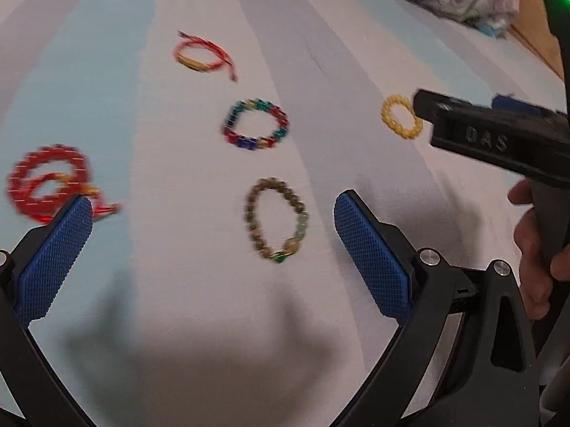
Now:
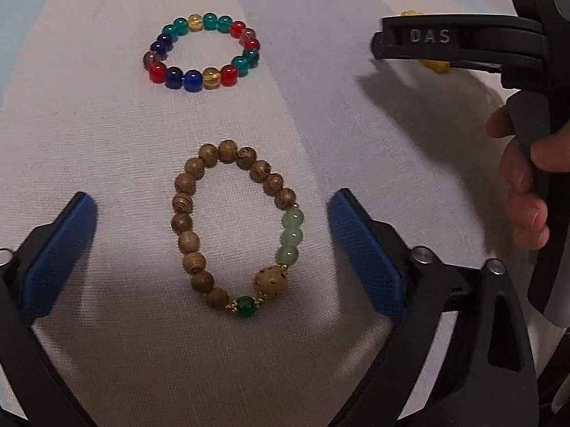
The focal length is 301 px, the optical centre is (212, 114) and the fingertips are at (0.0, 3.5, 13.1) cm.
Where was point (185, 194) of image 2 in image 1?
[250, 202]
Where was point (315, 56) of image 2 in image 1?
[322, 130]
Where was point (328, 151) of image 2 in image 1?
[328, 187]
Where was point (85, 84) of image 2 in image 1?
[186, 140]
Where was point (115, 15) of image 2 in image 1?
[196, 91]
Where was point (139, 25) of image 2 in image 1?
[213, 102]
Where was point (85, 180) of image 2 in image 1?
[194, 194]
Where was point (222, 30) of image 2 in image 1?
[266, 110]
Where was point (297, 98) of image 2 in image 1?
[309, 156]
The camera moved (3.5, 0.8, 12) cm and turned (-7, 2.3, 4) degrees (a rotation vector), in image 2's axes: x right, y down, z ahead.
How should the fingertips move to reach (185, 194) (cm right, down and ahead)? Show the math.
In image 1: (250, 202)
Lens distortion: small
Without the rotation = (250, 202) rotated by (7, -2.3, -4) degrees = (242, 161)
Parallax in x = 242 - 185 = 57 px
Pixels from centre = 242 - 212 = 30 px
Depth = (focal length · move right - pixels from centre · move ahead) / parallax = (301 · 3.5 - 30 · 12) / 57 = (1053.5 - 360) / 57 = 693.5 / 57 = 12.2 cm
Right of the camera = (x - centre x) · depth / focal length = (185 - 212) · 12.2 / 301 = -1.1 cm
Down from the camera = (y - centre y) · depth / focal length = (194 - 114) · 12.2 / 301 = 3.2 cm
Offset = (right, down, depth) - fingertips = (-1.1, 3.2, 12.2) - (0.0, 3.5, 13.1) = (-1.1, -0.3, -0.9) cm
Between the fingers? yes
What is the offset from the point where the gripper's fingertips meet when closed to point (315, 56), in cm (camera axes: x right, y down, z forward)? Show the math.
In image 1: (322, 130)
Lens distortion: too large to triangulate
Estimated depth ≈ 17.5 cm
Right of the camera ≈ 6.3 cm
Down from the camera ≈ -3.6 cm
Offset = (right, down, depth) - fingertips = (6.3, -3.6, 17.5) - (0.0, 3.5, 13.1) = (6.3, -7.1, 4.4) cm
Between the fingers? no
